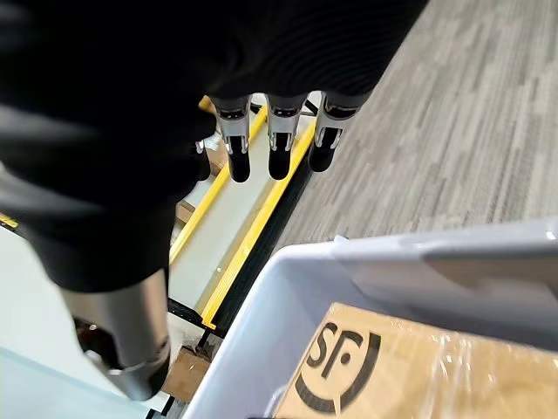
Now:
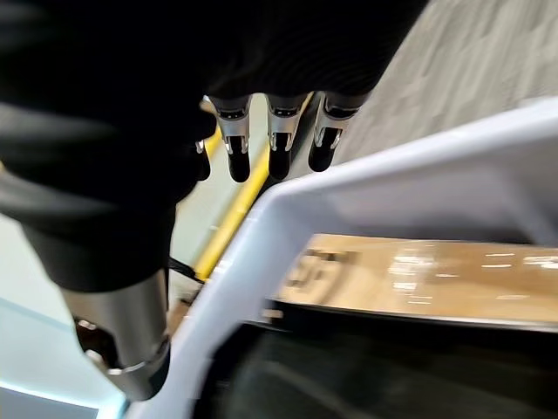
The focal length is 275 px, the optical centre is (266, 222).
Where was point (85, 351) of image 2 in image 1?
on the gripper
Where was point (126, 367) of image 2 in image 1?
on the gripper
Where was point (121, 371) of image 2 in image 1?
on the gripper
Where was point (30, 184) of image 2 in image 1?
on the gripper
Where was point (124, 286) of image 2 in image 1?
on the gripper
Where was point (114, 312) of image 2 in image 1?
on the gripper
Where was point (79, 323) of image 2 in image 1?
on the gripper
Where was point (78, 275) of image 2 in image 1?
on the gripper
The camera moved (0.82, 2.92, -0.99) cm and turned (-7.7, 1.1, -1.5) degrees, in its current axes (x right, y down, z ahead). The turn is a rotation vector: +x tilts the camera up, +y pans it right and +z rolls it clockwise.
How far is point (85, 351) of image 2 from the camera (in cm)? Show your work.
Same point in image 1: it moves with the camera, so can't triangulate
Depth: about 7.2 cm
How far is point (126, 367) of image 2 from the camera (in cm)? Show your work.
Same point in image 1: it moves with the camera, so can't triangulate
Depth: about 7.7 cm
